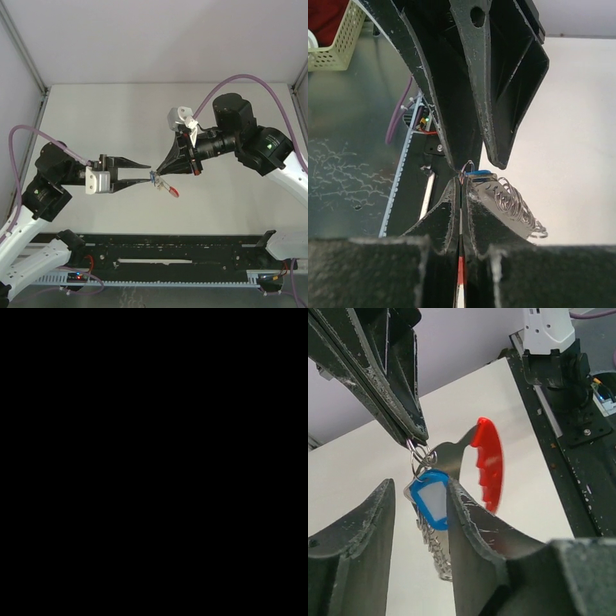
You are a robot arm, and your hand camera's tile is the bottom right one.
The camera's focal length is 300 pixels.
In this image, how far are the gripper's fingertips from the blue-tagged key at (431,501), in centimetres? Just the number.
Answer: 1.1
